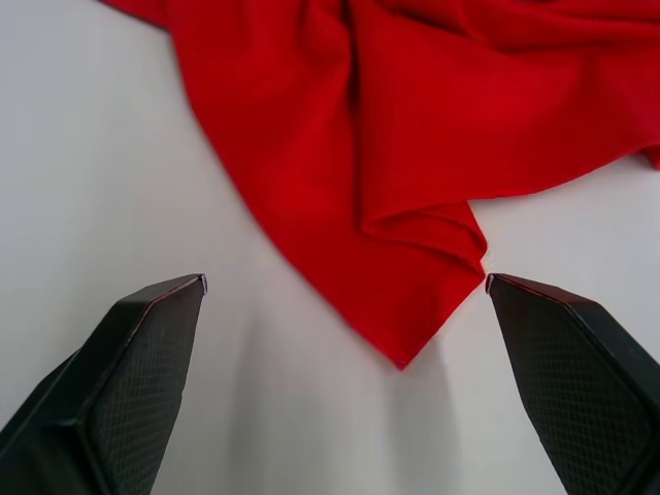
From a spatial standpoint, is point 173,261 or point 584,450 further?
point 173,261

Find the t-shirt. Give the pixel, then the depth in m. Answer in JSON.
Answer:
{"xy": [413, 320], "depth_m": 0.121}

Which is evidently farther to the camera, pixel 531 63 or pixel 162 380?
pixel 531 63

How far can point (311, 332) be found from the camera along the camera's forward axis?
0.12 metres

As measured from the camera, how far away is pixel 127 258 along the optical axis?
0.12 m

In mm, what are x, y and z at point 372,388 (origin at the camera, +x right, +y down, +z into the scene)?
(12, 40, 113)

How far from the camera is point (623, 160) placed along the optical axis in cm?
16.3

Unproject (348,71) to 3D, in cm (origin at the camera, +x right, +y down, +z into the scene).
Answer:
(0.7, -6.2, 14.6)

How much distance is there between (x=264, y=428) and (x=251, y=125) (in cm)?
9.5

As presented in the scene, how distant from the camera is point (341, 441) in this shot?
0.351 ft

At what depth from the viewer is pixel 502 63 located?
154 millimetres

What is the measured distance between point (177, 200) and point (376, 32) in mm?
93

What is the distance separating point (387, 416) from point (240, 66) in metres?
0.13

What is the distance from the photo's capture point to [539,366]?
0.08 metres

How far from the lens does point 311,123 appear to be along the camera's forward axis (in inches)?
5.40

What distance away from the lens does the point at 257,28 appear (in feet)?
0.49

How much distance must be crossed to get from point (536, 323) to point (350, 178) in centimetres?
7.4
